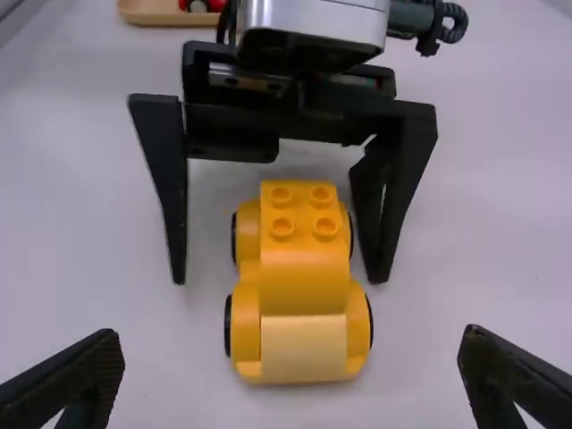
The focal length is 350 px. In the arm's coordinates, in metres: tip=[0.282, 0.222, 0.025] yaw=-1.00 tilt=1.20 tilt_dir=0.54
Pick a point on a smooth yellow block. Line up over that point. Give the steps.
Smooth yellow block: pixel (302, 348)
Where the gripper would land: (279, 410)
Gap right in the image ≈ 0.007 m
Gap up in the image ≈ 0.012 m
Image right, in the arm's axes = (cos(yaw), sin(yaw)) = (cos(-1.00), sin(-1.00)) = (0.540, -0.841)
Image up, in the arm's axes = (-sin(yaw), cos(yaw)) = (0.841, 0.540)
Move = gap right · image right + gap up · image up = 0.007 · (0.540, -0.841) + 0.012 · (0.841, 0.540) = (0.014, 0.001) m
New position = tip + move = (0.282, 0.222) + (0.014, 0.001) = (0.296, 0.223) m
Length of the move = √(0.014² + 0.001²) = 0.014 m
Lined up before moving (within 0.02 m)? 0.014 < 0.02, so yes
